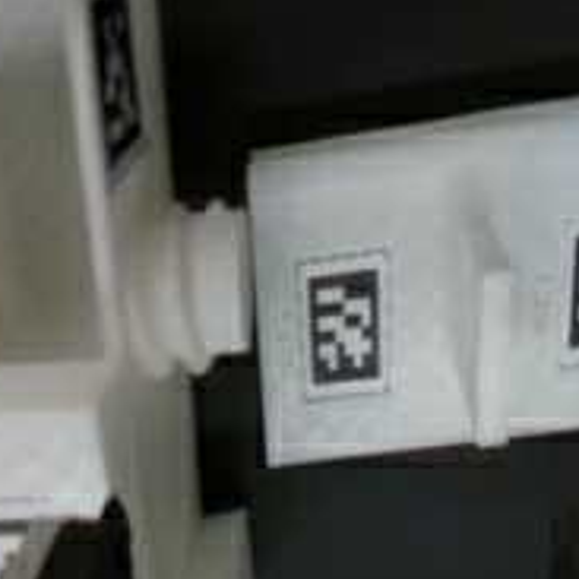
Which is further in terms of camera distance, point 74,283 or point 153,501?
point 74,283

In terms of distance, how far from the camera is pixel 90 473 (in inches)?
4.40

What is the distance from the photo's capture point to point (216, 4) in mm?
143

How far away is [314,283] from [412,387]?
1.41 inches

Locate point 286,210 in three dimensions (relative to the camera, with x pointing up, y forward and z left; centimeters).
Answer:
(1.3, 14.4, 0.1)

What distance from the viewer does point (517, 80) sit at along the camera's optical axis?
0.465 feet

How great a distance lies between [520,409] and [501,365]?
0.063 ft

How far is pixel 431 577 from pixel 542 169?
9.2 cm

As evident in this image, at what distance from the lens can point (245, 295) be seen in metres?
0.127

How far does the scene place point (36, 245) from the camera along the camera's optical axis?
0.162m

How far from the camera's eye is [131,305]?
0.121 metres

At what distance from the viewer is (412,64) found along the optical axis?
143 millimetres

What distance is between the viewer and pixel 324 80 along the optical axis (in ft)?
0.478

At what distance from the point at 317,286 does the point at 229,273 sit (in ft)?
0.116

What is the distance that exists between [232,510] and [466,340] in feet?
0.291

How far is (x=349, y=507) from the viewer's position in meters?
0.178

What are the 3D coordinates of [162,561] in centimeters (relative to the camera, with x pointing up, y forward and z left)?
(-4.3, 14.2, 3.5)

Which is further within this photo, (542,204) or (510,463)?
(510,463)

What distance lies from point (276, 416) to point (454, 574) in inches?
3.03

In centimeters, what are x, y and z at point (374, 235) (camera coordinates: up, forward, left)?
(0.9, 14.3, -2.5)
